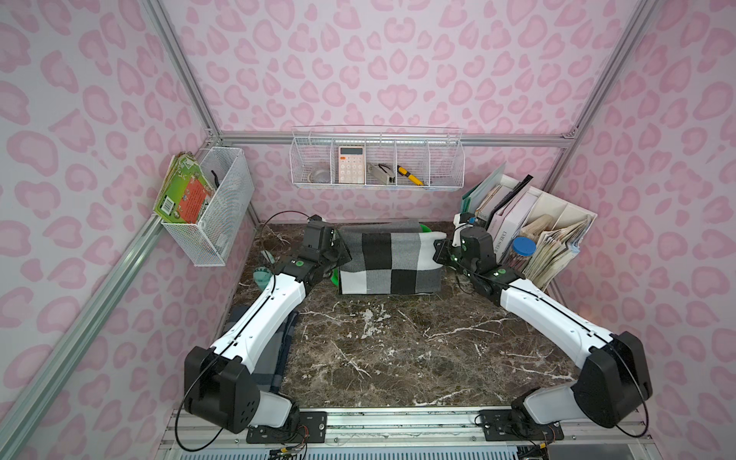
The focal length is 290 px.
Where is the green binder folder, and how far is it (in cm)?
(474, 196), 86.0 cm
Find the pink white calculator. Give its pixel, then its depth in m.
(348, 173), 0.970 m
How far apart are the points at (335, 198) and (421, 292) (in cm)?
54.0
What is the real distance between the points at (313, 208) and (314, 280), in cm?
70.7
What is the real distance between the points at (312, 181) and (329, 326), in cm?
49.2
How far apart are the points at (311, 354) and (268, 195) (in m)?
0.665
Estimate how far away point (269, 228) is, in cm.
122.1
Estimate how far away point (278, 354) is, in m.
0.853
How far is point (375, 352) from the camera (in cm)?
87.9
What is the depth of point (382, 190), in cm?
116.2
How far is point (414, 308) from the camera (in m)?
0.971
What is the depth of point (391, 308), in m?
0.971
